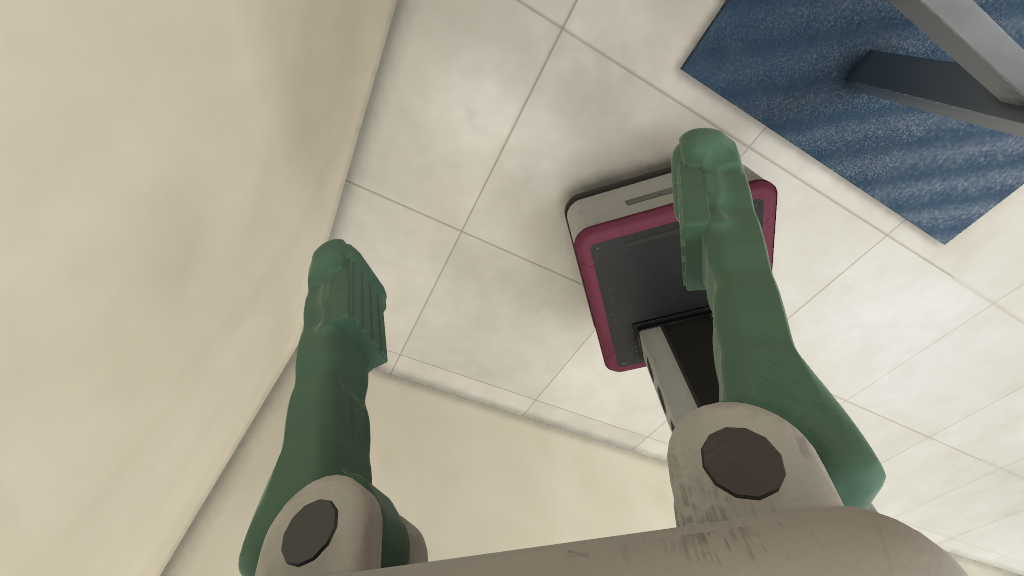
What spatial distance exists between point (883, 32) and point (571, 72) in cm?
60.4

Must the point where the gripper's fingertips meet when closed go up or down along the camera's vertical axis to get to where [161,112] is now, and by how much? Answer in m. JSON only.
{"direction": "up", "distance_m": 0.099}

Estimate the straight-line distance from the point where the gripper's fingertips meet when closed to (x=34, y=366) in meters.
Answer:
0.334

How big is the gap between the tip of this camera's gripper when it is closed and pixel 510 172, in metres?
0.864

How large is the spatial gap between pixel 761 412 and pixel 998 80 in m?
0.815

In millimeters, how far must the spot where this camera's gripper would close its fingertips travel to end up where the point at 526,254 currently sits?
962

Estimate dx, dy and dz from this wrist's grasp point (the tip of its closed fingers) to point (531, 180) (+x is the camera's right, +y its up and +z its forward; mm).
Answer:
(47, 237, 838)

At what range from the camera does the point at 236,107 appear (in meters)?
0.366

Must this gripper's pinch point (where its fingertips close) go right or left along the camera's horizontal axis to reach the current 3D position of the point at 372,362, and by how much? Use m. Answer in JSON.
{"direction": "left", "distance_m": 0.040}

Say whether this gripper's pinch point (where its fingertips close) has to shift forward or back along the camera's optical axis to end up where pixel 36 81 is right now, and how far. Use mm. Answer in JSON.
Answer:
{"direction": "forward", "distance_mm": 55}

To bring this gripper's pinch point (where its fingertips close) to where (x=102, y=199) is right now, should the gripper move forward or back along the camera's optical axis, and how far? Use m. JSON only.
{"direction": "forward", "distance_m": 0.122}

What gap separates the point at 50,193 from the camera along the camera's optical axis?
219 mm

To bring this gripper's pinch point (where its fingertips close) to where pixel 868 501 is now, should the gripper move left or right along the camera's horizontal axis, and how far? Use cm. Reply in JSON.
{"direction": "right", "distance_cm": 4.6}

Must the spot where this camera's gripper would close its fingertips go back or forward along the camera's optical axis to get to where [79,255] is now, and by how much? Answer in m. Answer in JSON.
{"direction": "forward", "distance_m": 0.123}

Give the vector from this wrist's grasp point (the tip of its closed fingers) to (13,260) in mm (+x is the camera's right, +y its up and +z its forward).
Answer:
(-263, -6, 80)

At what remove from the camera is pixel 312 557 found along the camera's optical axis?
0.060 meters

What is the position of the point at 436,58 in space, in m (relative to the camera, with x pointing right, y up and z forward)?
(-0.153, 0.464, 0.821)

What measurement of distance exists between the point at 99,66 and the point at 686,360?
86.2 cm

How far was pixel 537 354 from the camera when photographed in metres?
1.314

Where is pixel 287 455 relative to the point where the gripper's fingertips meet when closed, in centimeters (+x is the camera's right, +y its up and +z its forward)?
(-4.4, -5.3, -5.5)
